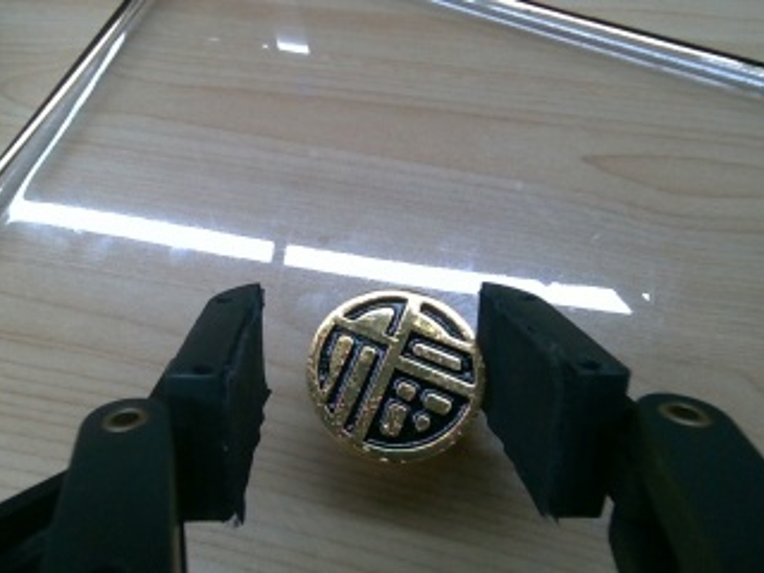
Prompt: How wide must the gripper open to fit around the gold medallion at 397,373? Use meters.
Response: 0.028 meters.

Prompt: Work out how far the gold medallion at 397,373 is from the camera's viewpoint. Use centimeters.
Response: 9.7 centimeters.

